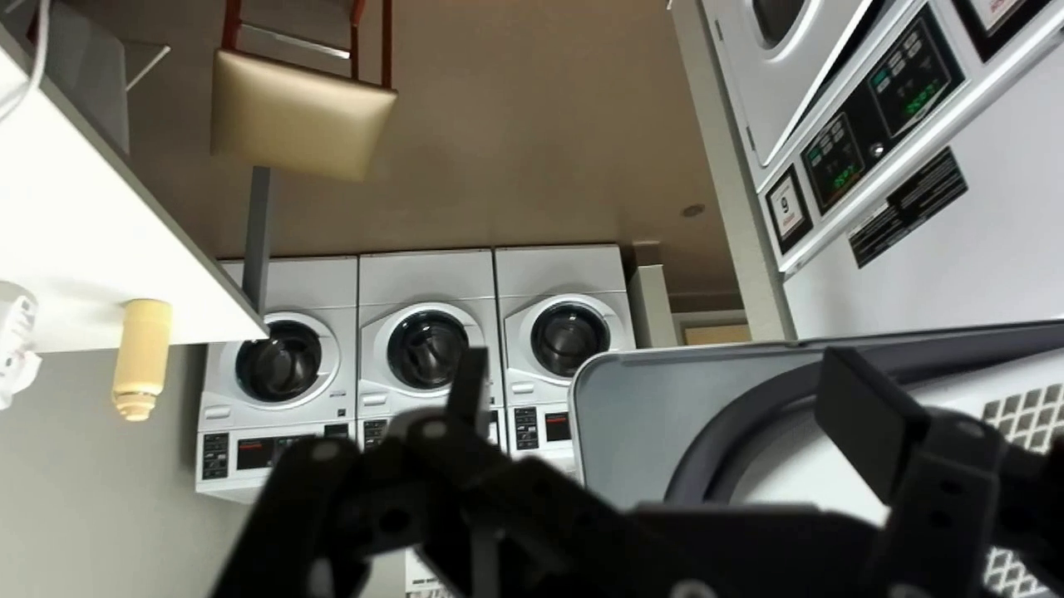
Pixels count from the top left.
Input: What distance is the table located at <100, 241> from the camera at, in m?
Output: 1.271 meters.
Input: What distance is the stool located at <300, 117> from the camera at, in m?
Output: 1.439 meters.
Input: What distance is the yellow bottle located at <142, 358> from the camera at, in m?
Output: 1.548 meters.
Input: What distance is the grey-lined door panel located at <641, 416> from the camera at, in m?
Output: 0.287 meters.
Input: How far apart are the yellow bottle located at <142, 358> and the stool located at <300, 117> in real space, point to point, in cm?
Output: Roughly 73.7 centimeters.
